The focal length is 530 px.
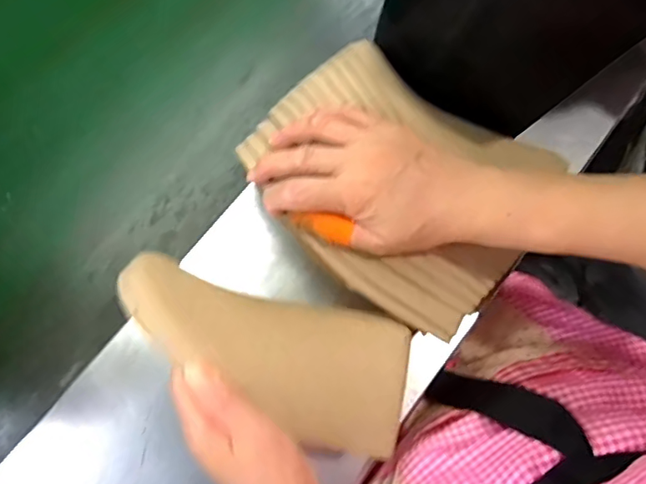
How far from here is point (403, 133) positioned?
0.366 meters

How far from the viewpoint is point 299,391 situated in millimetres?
346

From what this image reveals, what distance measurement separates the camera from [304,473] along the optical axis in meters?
0.327

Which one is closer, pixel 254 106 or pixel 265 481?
pixel 265 481

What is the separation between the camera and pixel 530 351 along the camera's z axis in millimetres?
452

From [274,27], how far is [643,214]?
0.453 meters

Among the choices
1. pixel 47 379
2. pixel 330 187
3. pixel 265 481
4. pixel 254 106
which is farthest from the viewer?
pixel 254 106

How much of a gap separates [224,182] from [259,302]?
17.1 centimetres

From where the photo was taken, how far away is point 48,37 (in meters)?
0.569

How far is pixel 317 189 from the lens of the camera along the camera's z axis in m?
0.346

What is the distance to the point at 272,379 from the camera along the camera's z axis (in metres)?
0.342

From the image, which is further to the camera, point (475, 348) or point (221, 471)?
point (475, 348)

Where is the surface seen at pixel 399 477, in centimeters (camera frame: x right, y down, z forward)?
(5.5, 16.9, 38.2)

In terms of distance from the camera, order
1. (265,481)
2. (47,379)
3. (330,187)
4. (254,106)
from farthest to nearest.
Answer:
1. (254,106)
2. (47,379)
3. (330,187)
4. (265,481)

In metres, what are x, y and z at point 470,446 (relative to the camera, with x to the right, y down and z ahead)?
(0.102, 0.142, 0.370)

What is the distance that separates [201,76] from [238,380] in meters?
0.404

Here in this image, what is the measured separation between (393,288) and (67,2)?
478 millimetres

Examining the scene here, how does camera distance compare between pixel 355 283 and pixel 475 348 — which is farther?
pixel 475 348

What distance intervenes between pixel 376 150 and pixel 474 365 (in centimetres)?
23.4

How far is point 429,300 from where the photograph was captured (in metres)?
0.386

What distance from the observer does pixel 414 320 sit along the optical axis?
1.261 ft

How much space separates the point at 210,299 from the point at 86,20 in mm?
399

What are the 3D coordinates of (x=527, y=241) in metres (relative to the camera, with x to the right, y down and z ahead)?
(0.131, 0.000, 0.342)
